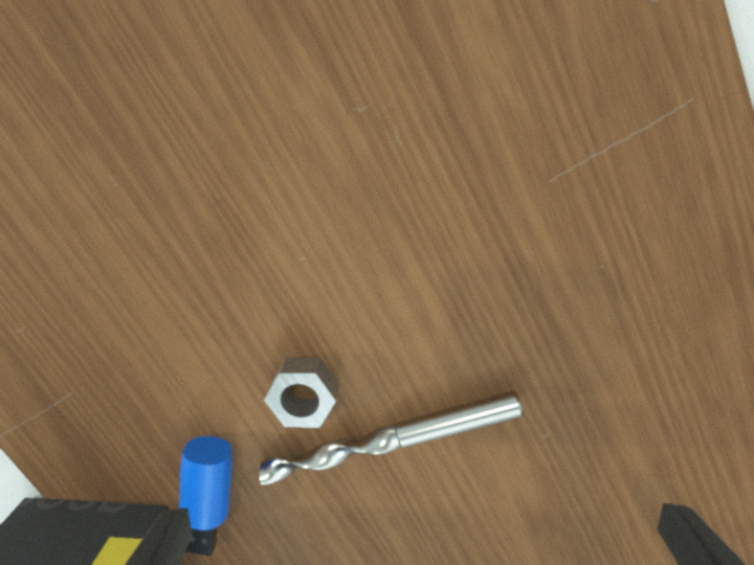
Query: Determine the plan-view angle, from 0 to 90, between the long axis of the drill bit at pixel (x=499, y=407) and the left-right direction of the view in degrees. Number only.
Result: 20
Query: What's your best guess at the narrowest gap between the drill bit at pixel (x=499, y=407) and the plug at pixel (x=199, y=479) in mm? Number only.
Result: 8
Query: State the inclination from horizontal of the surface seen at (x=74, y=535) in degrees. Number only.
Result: 90
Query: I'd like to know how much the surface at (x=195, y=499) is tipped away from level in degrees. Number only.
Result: 3
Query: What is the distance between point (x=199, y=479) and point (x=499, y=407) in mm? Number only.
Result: 82
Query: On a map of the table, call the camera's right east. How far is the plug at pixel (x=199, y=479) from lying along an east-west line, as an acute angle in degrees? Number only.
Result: 81
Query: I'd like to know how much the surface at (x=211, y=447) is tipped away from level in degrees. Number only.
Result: 90
